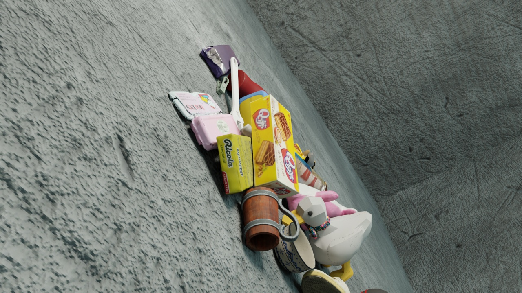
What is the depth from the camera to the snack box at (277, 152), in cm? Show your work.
Opposite edges: (271, 95), (278, 196)
Physical size across the view ~ 24.3 cm
Apparent size = sqrt((278 - 271)**2 + (196 - 95)**2) = 101 px
Focal length ~ 370 px
Depth = focal length * physical size / apparent size = 370 * 24.3 / 101 = 89.0 cm
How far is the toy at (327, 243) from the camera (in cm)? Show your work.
Opposite edges: (293, 211), (366, 237)
Physical size across the view ~ 21.4 cm
Apparent size = sqrt((366 - 293)**2 + (237 - 211)**2) = 77 px
Depth = focal length * physical size / apparent size = 370 * 21.4 / 77 = 102.8 cm
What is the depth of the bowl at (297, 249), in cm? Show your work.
Opposite edges: (285, 226), (305, 271)
Physical size across the view ~ 11.3 cm
Apparent size = sqrt((305 - 285)**2 + (271 - 226)**2) = 49 px
Depth = focal length * physical size / apparent size = 370 * 11.3 / 49 = 85.3 cm
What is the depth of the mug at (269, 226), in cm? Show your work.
Opposite edges: (264, 187), (264, 251)
Physical size across the view ~ 13.4 cm
Apparent size = 251 - 187 = 64 px
Depth = focal length * physical size / apparent size = 370 * 13.4 / 64 = 77.5 cm
